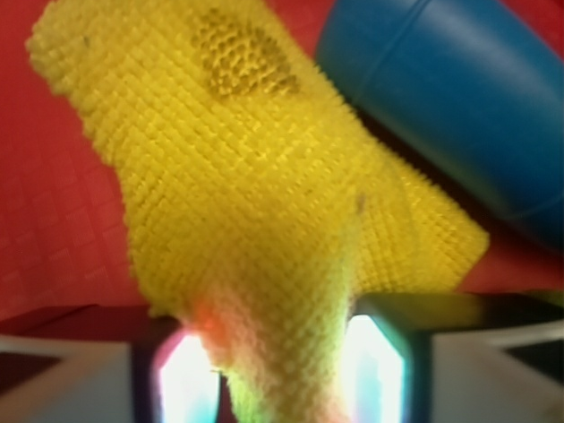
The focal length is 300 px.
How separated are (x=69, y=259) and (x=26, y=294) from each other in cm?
1.8

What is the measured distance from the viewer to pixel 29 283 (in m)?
0.080

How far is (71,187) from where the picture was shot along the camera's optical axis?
8.3 centimetres

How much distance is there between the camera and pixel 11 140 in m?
0.082

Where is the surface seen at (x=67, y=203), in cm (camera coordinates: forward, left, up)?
(8.2, 6.4, 0.2)

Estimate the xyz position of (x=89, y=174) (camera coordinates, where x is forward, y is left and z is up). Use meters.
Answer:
(0.083, 0.057, 0.011)

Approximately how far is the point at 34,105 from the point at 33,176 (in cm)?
2.3

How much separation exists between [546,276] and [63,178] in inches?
6.15

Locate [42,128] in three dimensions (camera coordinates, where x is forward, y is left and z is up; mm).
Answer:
(83, 73, 26)

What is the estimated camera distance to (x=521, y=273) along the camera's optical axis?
9.1 cm

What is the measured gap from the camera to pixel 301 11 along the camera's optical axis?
0.091m

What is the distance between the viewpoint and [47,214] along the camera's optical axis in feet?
0.268

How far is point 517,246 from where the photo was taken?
91mm

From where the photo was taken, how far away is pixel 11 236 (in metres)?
0.080

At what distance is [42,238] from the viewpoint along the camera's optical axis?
8.1 centimetres
